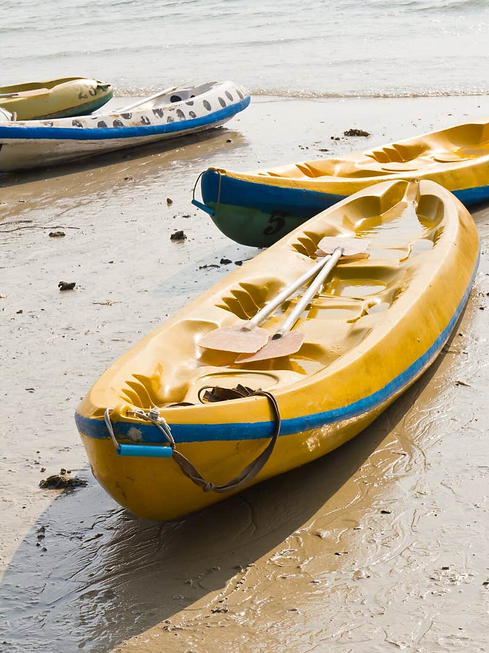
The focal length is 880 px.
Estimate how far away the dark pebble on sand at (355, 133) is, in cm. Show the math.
Edges: (343, 132), (370, 133)
True span ≈ 28.0 cm
Span in pixels = √((370 − 343)² + (133 − 132)²) = 27 px
Depth = focal length × true span / span in pixels = 880 × 28.0 / 27 = 912.6 cm
